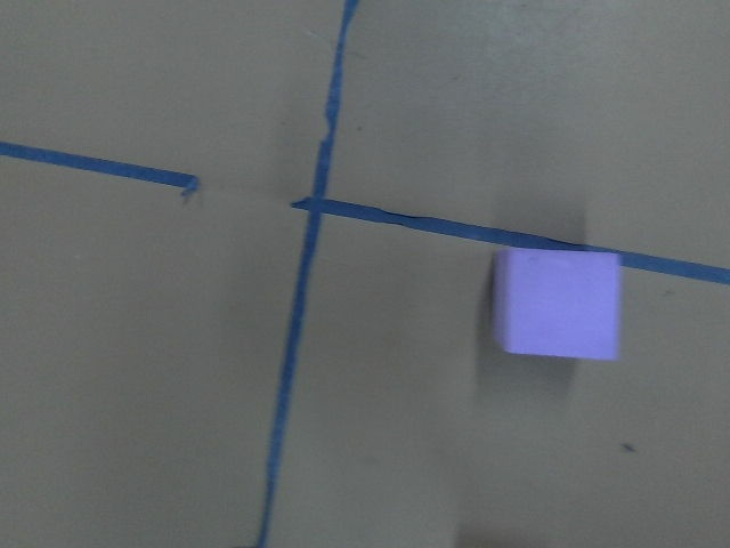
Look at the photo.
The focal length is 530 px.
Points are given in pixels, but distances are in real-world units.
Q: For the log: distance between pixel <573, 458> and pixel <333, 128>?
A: 0.282 metres
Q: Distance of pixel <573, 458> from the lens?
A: 0.360 metres
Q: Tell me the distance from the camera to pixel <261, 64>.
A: 0.377 metres
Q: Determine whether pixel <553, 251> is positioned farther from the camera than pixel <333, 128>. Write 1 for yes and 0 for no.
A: 0
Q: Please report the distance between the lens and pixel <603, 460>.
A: 0.358 metres
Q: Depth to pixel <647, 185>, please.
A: 0.352 metres
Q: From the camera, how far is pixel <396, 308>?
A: 0.370 metres
